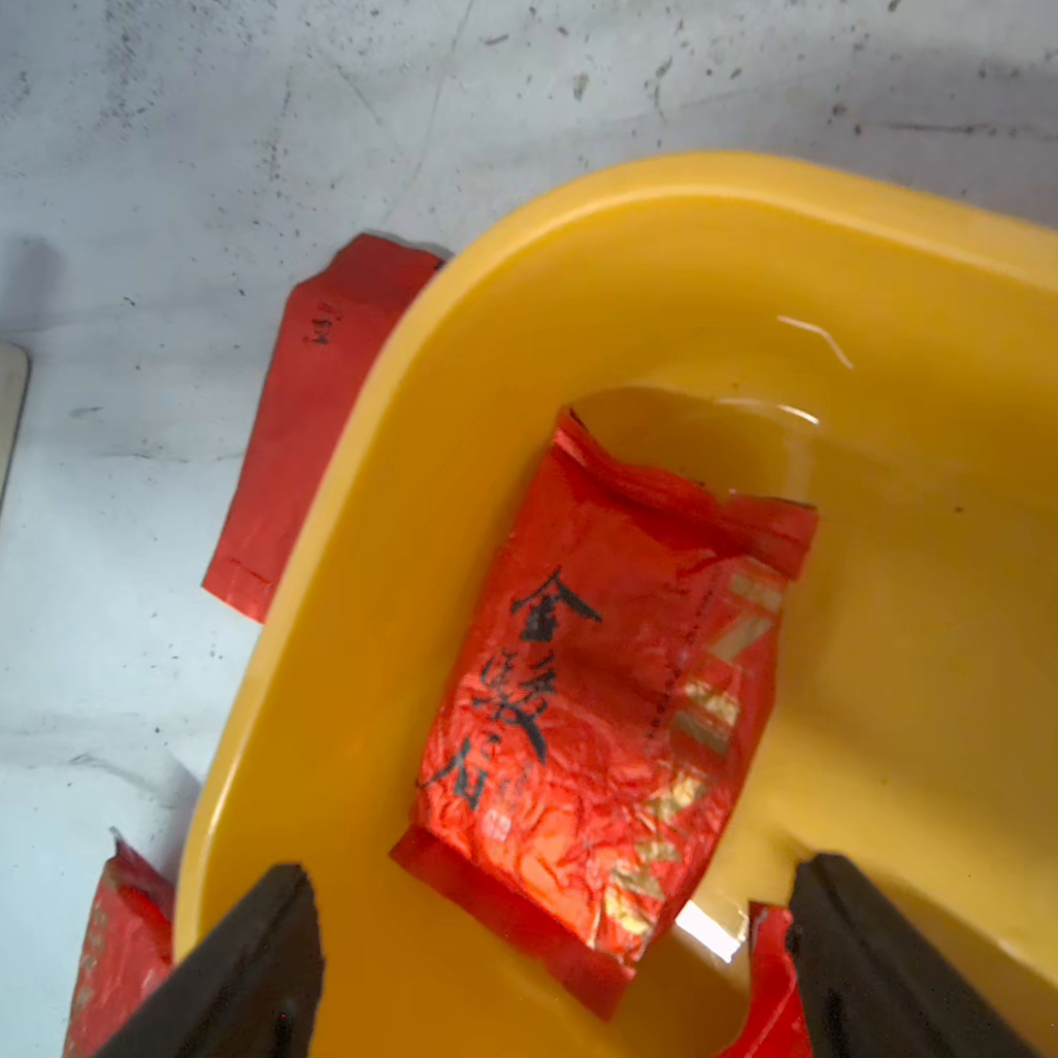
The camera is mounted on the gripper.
Query: Let me know the depth of the red pouch at (606, 706).
Result: 13.2 cm
Query: how big is the red pouch at (606, 706) lengthwise
Result: 9.2 cm
Query: Planning a pinch grasp on the red pouch at (606, 706): how wide is it?
Result: 5.7 cm
